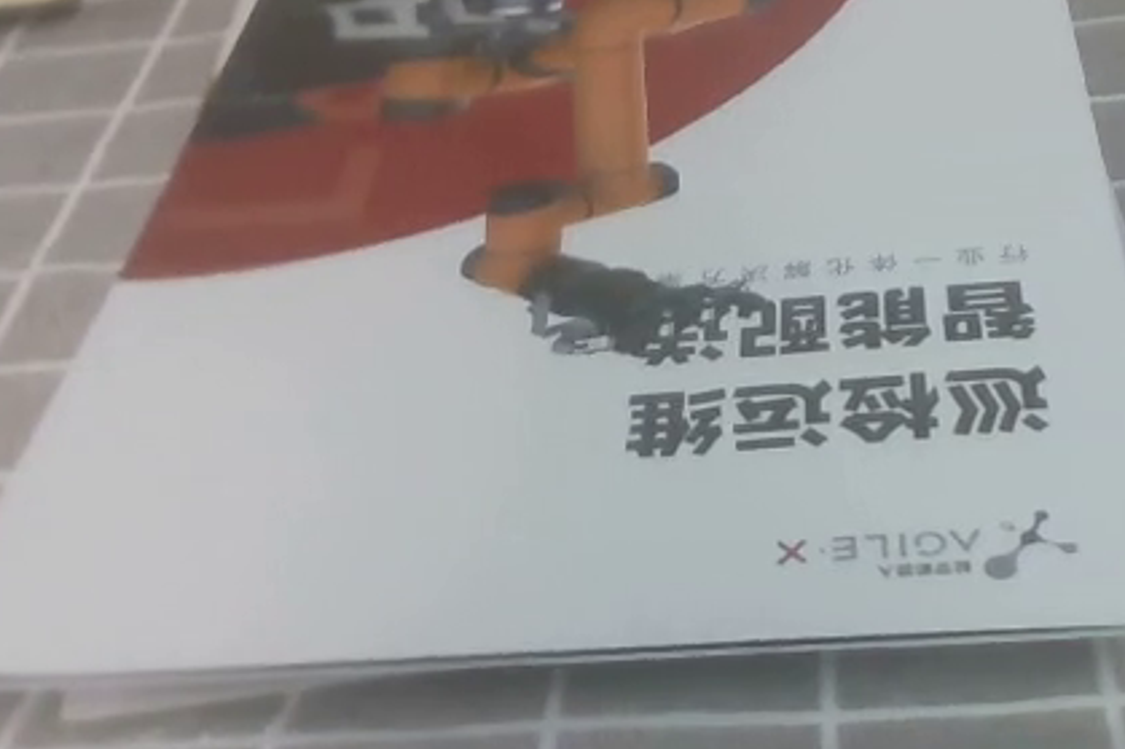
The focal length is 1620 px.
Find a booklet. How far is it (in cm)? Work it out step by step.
Location: (586, 390)
Endpoints: (121, 282), (1121, 233)
Span in pixels = √((1121 - 121)² + (282 - 233)²) = 1001 px
Real span ≈ 20.9 cm
Depth = focal length × real span / span in pixels = 1620 × 20.9 / 1001 = 33.8 cm
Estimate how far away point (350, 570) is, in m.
0.280
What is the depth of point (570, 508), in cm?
28.6
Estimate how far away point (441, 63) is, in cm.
40.3
